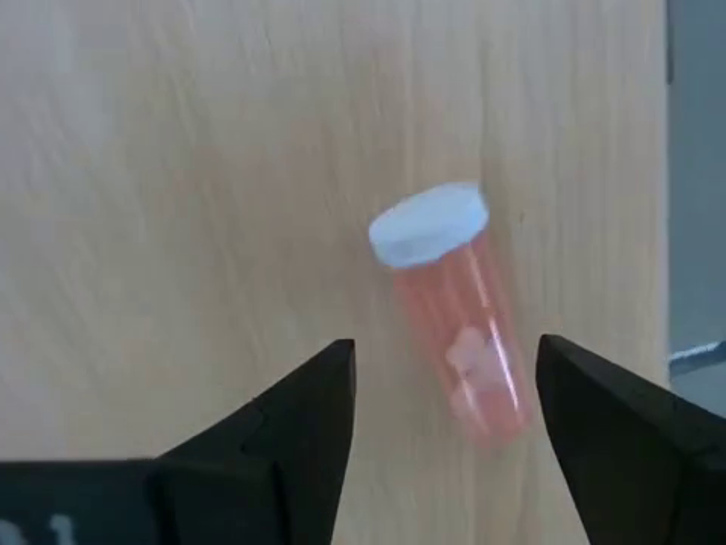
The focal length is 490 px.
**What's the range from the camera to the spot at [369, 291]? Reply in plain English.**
Approximately 12.4 centimetres.

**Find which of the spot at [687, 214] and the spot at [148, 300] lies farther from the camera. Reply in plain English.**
The farther one is the spot at [687, 214].

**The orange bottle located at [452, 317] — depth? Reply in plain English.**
Looks like 12.7 centimetres.

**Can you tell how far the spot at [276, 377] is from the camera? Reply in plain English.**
About 13.0 centimetres from the camera.

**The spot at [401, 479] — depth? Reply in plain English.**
Around 14.4 centimetres.

